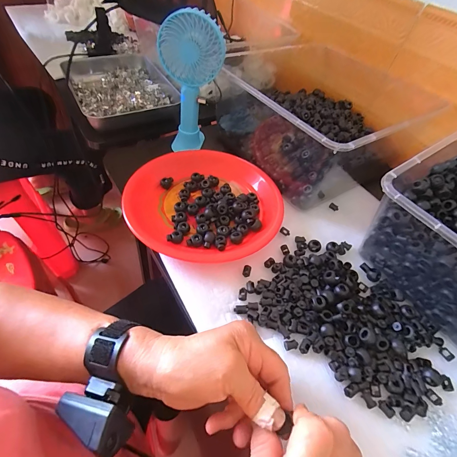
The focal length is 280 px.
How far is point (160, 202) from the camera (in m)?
0.417
